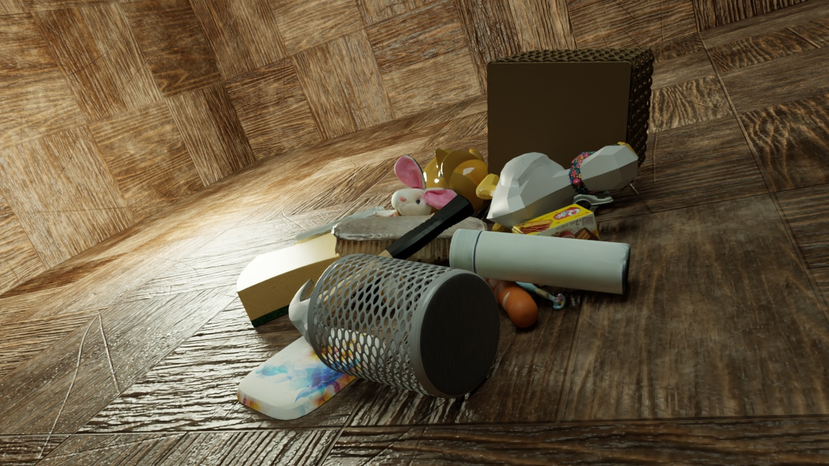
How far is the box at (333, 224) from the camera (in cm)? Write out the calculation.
Edge pixels: (293, 239), (384, 207)
True size across the line of sight: about 21.2 cm
Apparent size = sqrt((384 - 293)^2 + (239 - 207)^2) = 96 px
Focal length: about 590 px
Depth = focal length * true size / apparent size = 590 * 21.2 / 96 = 130.3 cm
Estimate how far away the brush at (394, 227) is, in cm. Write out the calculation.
Edge pixels: (332, 229), (487, 228)
True size across the line of sight: about 26.9 cm
Apparent size = sqrt((487 - 332)^2 + (229 - 228)^2) = 155 px
Depth = focal length * true size / apparent size = 590 * 26.9 / 155 = 102.4 cm
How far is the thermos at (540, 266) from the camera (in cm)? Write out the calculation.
Edge pixels: (449, 251), (628, 269)
True size across the line of sight: about 24.0 cm
Apparent size = sqrt((628 - 449)^2 + (269 - 251)^2) = 180 px
Depth = focal length * true size / apparent size = 590 * 24.0 / 180 = 78.7 cm
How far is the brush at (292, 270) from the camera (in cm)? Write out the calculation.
Edge pixels: (237, 294), (336, 245)
True size across the line of sight: about 21.4 cm
Apparent size = sqrt((336 - 237)^2 + (294 - 245)^2) = 110 px
Depth = focal length * true size / apparent size = 590 * 21.4 / 110 = 114.8 cm
